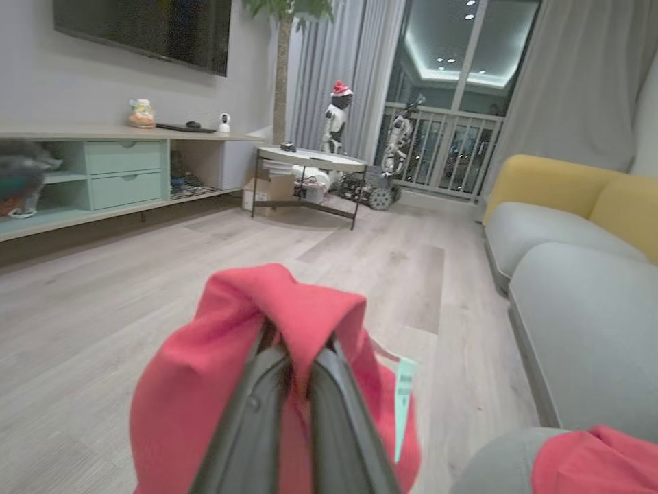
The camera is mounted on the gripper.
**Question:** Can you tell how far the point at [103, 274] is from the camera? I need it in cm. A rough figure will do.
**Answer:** The estimated depth of the point at [103, 274] from the camera is 131 cm.

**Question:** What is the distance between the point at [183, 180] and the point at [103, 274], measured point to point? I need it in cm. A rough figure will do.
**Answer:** The point at [103, 274] lies at a distance from the point at [183, 180] of about 96 cm.

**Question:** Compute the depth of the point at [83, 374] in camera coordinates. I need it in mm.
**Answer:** The distance between the lens and the point at [83, 374] is 821 mm.

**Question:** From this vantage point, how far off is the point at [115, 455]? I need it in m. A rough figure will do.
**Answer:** From where the picture was taken, the point at [115, 455] is about 0.65 m away.

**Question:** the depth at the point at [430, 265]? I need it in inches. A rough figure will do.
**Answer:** The depth of the point at [430, 265] is 82 in.

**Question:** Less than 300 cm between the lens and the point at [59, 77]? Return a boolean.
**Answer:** True

